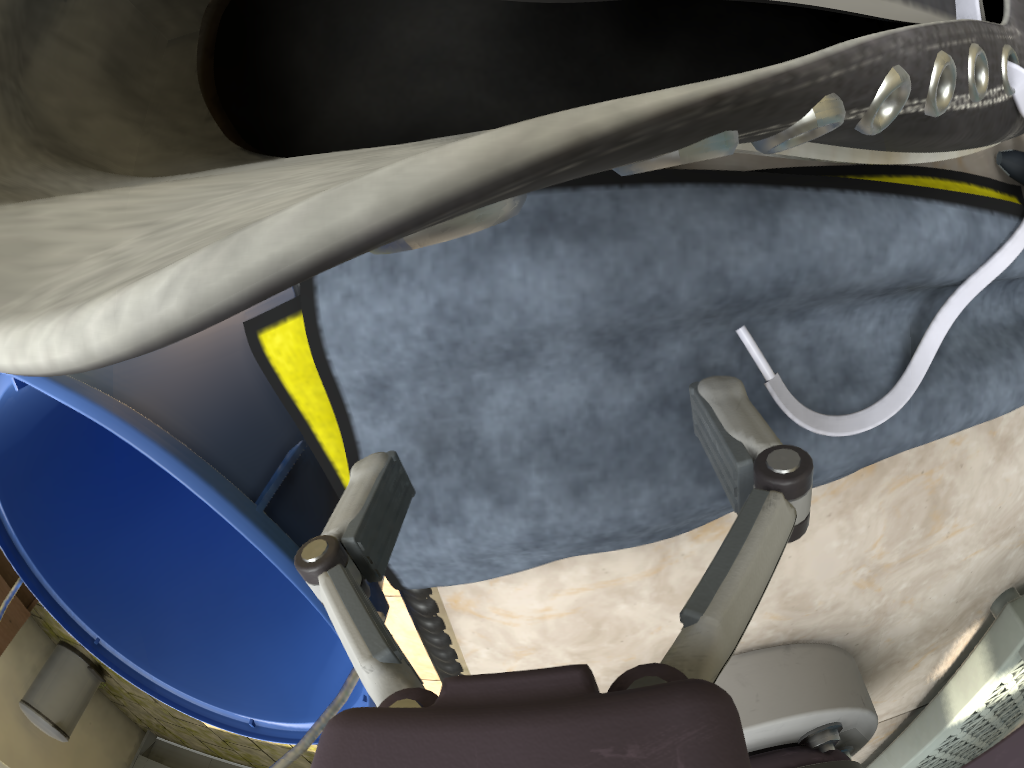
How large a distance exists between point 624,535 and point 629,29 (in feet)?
0.48

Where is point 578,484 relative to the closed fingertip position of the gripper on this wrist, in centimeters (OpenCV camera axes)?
(1.2, 1.3, 2.2)

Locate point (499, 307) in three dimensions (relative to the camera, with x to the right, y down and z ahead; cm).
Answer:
(-0.3, -2.0, 13.1)

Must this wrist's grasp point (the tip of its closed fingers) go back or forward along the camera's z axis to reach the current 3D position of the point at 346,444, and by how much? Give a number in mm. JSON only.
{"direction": "forward", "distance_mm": 36}

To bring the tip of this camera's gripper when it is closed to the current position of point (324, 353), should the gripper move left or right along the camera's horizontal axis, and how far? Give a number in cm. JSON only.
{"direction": "left", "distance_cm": 6.4}

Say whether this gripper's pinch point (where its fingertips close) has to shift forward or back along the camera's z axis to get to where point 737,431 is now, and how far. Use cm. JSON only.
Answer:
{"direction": "back", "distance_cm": 3.0}

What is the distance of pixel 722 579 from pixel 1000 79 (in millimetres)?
108

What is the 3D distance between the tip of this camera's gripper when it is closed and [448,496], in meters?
0.05

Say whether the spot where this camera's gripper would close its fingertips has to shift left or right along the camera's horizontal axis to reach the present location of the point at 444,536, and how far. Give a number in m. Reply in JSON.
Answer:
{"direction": "left", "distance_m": 0.031}

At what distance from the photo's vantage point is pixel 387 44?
10.0 centimetres

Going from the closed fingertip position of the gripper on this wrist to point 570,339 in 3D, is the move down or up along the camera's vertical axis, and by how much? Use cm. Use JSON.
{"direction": "up", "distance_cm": 3.0}

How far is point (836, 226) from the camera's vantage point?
0.11 metres

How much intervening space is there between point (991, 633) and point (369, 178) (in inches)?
16.54

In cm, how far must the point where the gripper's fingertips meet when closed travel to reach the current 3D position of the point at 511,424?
3.0

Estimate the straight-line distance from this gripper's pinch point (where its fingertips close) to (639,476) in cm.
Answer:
3.6

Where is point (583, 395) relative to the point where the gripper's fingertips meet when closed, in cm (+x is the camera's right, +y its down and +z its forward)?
(1.3, -1.4, 2.3)

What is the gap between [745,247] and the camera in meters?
0.11

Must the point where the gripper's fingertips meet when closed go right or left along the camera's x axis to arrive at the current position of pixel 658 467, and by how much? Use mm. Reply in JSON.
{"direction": "right", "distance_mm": 35}

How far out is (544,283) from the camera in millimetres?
126

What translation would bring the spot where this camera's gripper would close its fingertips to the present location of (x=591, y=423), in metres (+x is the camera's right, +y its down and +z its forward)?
(0.016, -0.006, 0.024)
